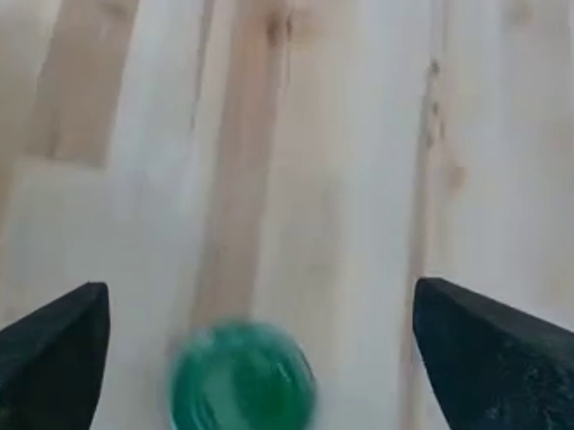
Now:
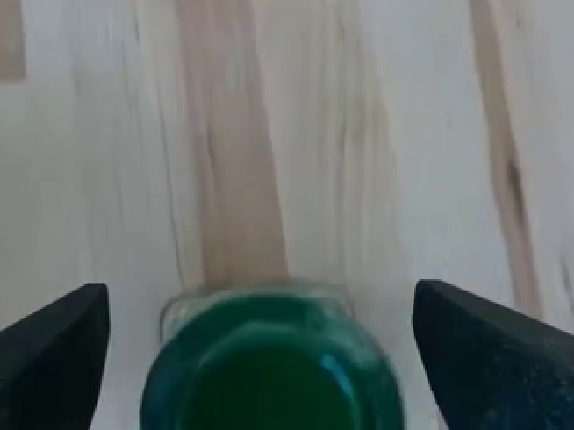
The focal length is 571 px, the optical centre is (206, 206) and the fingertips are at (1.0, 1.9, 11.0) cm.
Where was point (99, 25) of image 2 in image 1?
[162, 150]
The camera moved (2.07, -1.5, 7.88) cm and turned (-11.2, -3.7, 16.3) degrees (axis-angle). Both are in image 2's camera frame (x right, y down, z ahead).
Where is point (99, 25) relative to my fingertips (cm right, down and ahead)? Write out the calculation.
Match in image 1: (162, 150)
Lens distortion: small
With the camera's turn undone = (162, 150) rotated by (11.2, 3.7, -16.3) degrees = (167, 46)
Disparity in x = 167 - 99 = 68 px
Pixels from centre = 167 - 206 = -39 px
Depth = (focal length · move right - pixels from centre · move ahead) / disparity = (571 · 2.07 - (-39) · 7.88) / 68 = (1181.97 - (-307.32)) / 68 = 1489.29 / 68 = 21.9 cm
Right of the camera = (x - centre x) · depth / focal length = (99 - 206) · 21.9 / 571 = -4.1 cm
Down from the camera = (y - centre y) · depth / focal length = (25 - 206) · 21.9 / 571 = -6.9 cm
From the fingertips = (right, down, depth) - fingertips = (-4.1, -6.9, 21.9) - (1.0, 1.9, 11.0) = (-5.1, -8.8, 10.9) cm
If I closed now, would that point be between the fingertips? no
